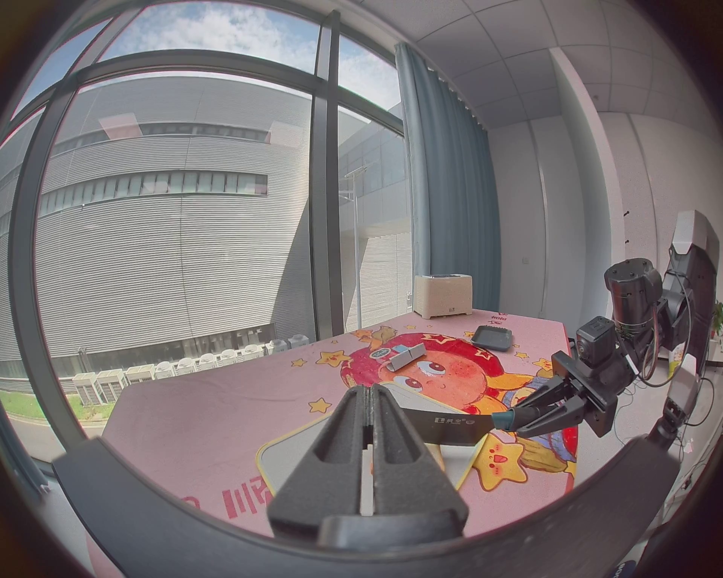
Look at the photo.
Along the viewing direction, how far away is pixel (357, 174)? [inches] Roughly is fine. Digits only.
42

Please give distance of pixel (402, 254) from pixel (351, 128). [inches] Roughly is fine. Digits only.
35

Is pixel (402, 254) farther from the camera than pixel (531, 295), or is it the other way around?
pixel (531, 295)

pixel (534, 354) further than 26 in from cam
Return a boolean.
False

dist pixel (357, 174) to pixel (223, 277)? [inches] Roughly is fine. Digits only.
36

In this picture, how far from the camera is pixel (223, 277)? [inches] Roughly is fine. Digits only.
29

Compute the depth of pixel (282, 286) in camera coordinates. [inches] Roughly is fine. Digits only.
36

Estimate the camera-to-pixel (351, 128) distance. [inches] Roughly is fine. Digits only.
39

